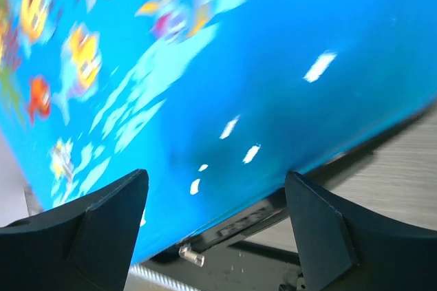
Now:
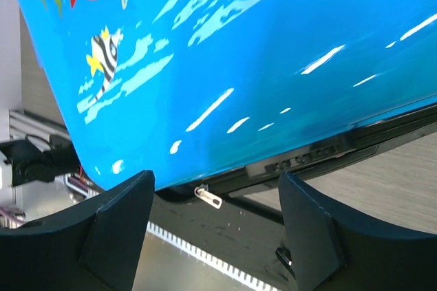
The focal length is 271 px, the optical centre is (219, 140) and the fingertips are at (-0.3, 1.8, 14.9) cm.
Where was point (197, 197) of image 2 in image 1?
[182, 258]
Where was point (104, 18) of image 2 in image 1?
[56, 132]
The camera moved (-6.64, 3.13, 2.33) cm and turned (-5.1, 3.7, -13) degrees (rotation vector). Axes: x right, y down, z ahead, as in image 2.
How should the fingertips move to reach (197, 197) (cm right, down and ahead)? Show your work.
In image 1: (182, 258)
Lens distortion: small
Without the rotation = (182, 258) rotated by (5.1, -3.7, 13) degrees = (143, 219)
Parallax in x = 143 − 197 = -54 px
Pixels from centre = 143 − 219 = -76 px
Depth = (focal length × move right − pixels from centre × move ahead) / parallax = (271 × (-6.64) − (-76) × 2.33) / (-54) = (-1799.44 − (-177.08)) / (-54) = -1622.36 / (-54) = 30.0 cm
Right of the camera = (x − centre x) × depth / focal length = (197 − 219) × 30.0 / 271 = -2.4 cm
Down from the camera = (y − centre y) × depth / focal length = (197 − 140) × 30.0 / 271 = 6.3 cm
From the fingertips = (right, down, depth) − fingertips = (-2.4, 6.3, 30.0) − (-0.3, 1.8, 14.9) = (-2.1, 4.5, 15.1) cm
If I closed now, would that point be between the fingertips? no
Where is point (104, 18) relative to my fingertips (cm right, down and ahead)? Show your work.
In image 1: (56, 132)
Lens distortion: small
Without the rotation = (56, 132) rotated by (5.1, -3.7, 13) degrees = (38, 66)
Parallax in x = 38 − 104 = -66 px
Pixels from centre = 38 − 219 = -181 px
Depth = (focal length × move right − pixels from centre × move ahead) / parallax = (271 × (-6.64) − (-181) × 2.33) / (-66) = (-1799.44 − (-421.73)) / (-66) = -1377.71 / (-66) = 20.9 cm
Right of the camera ≈ -9.1 cm
Down from the camera ≈ -9.5 cm
From the fingertips = (right, down, depth) − fingertips = (-9.1, -9.5, 20.9) − (-0.3, 1.8, 14.9) = (-8.8, -11.3, 6.0) cm
If I closed now, would that point be between the fingertips? no
